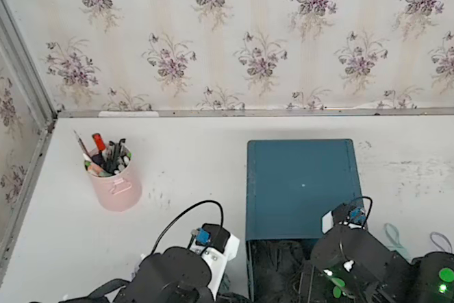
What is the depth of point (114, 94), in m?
1.230
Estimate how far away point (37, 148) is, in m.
1.213
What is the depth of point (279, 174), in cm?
82.6
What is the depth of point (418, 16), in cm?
109.0
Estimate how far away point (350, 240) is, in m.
0.517
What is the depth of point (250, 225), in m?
0.769
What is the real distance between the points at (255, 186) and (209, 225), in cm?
18.9
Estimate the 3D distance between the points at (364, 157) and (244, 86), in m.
0.334
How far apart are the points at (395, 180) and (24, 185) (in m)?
0.846
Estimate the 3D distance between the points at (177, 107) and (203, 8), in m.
0.285
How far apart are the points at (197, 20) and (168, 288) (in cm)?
73.9
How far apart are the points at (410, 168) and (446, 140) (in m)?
0.139
